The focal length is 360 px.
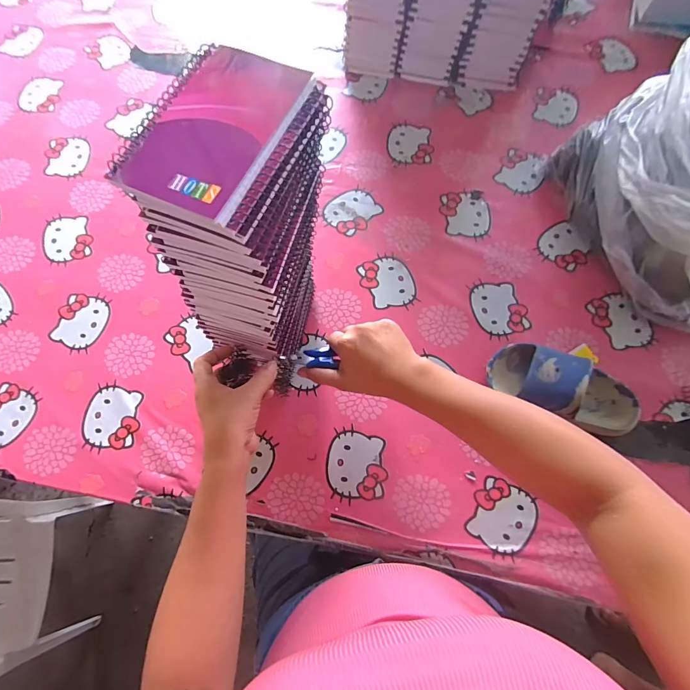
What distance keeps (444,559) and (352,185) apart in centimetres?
53.5

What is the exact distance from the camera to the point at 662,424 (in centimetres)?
47.2

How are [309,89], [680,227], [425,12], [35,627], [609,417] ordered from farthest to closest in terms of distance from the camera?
[35,627], [425,12], [609,417], [680,227], [309,89]

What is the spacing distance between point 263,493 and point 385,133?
0.591m

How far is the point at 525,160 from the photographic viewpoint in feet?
2.039

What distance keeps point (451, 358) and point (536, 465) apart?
198 mm

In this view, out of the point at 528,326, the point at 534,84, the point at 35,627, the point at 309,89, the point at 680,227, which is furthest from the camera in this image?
the point at 35,627

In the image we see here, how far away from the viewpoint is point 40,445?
421 mm

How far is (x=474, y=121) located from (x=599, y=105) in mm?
216

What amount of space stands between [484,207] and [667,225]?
0.741 ft

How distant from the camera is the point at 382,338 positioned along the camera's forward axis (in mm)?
382

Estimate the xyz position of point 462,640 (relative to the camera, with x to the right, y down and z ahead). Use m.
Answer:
(0.067, 0.173, 0.201)

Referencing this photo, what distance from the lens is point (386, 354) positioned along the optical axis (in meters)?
0.370

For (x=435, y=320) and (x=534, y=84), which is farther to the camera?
(x=534, y=84)

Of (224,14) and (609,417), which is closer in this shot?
(609,417)

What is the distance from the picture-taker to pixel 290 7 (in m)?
0.766

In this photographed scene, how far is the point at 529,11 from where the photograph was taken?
0.578 metres

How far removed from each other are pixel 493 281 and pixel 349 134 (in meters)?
0.338

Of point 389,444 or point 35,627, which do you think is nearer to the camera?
point 389,444

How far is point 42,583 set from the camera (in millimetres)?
836

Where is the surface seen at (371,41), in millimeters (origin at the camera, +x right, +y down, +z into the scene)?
(38, -489, 637)

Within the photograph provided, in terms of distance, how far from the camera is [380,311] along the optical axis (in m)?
0.513

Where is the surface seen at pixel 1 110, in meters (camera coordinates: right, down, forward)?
(-0.596, -0.401, 0.617)
